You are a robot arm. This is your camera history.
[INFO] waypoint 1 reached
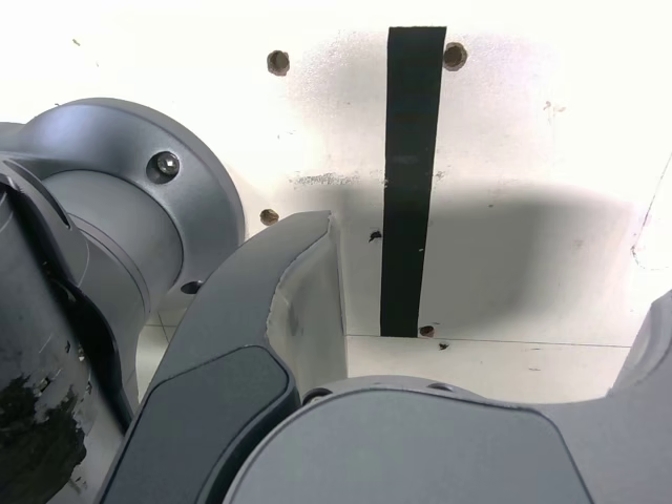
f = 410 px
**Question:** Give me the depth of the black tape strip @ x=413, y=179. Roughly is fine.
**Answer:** 175 mm.

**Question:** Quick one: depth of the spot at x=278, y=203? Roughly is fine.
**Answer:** 187 mm.

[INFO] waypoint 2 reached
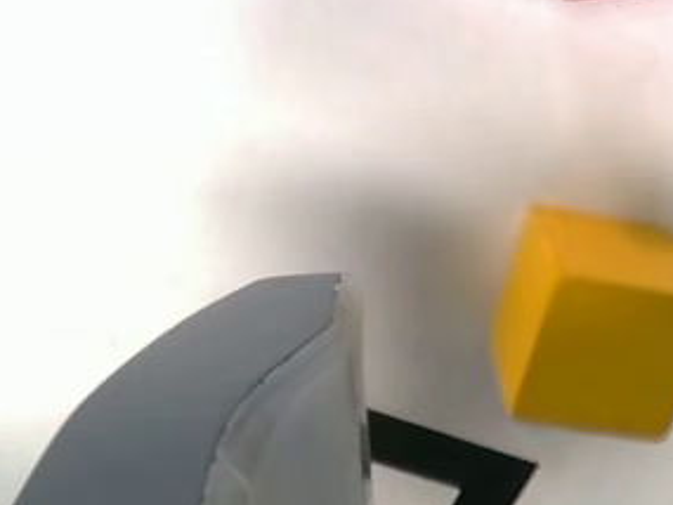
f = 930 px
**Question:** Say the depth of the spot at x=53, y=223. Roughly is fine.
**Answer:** 243 mm.

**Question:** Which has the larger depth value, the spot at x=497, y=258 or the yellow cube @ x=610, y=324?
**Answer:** The spot at x=497, y=258.

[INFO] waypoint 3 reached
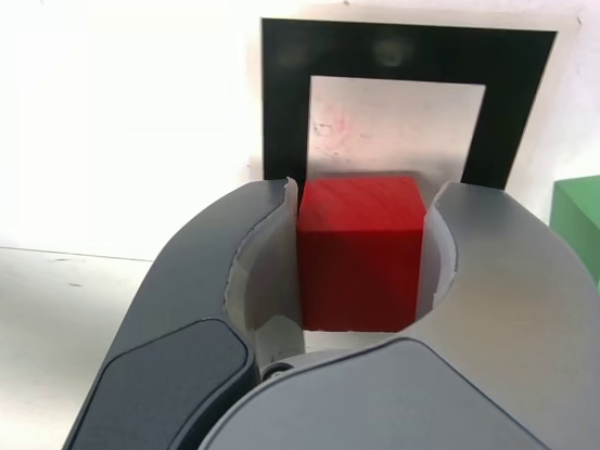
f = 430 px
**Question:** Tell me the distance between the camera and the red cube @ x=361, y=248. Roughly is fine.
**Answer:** 123 mm.

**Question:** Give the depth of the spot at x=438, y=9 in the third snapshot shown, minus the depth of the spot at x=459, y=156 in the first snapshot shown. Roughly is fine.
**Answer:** -31 mm.

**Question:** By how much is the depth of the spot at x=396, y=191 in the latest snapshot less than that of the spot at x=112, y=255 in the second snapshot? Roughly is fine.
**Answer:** 101 mm.

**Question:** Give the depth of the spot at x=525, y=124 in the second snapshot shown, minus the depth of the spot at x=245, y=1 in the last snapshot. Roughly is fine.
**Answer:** 88 mm.

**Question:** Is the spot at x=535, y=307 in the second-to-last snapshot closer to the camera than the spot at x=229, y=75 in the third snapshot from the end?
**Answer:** No.

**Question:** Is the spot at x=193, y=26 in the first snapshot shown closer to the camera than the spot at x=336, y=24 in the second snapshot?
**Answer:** Yes.

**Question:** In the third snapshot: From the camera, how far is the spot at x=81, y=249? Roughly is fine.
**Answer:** 206 mm.

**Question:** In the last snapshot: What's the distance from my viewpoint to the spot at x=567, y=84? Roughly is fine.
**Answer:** 145 mm.

